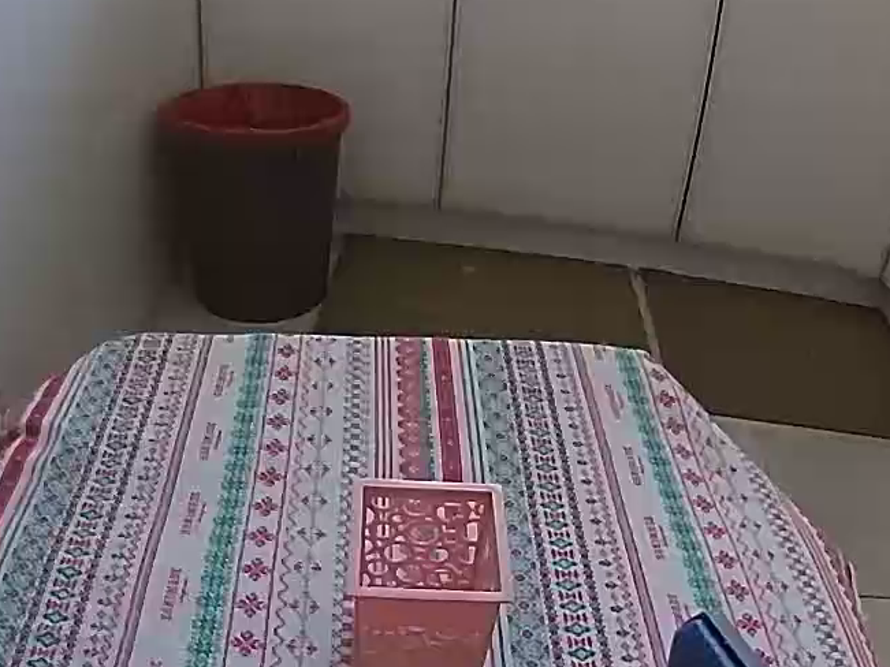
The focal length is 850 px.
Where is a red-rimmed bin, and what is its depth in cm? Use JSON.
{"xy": [252, 155], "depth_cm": 108.0}
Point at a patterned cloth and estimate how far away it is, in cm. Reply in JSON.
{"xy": [145, 569], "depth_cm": 51.8}
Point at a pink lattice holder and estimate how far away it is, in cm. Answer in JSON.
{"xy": [427, 550], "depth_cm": 44.7}
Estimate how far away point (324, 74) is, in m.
1.278
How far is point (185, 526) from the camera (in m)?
0.548
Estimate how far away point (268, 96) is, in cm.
124.9
